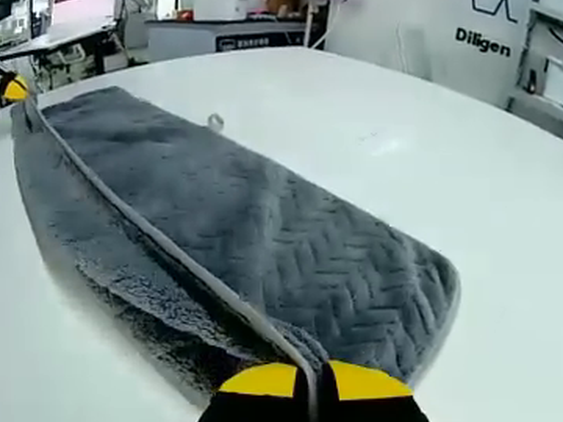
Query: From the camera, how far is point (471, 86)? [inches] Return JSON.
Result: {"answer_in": 84.0}
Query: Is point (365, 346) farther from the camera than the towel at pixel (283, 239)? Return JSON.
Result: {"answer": false}
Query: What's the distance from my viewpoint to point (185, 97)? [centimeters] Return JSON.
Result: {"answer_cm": 55.9}
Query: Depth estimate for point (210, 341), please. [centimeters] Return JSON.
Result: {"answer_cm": 15.2}
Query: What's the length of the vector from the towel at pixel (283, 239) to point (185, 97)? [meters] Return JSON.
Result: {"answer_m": 0.419}
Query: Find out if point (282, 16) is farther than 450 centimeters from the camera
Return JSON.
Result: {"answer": false}
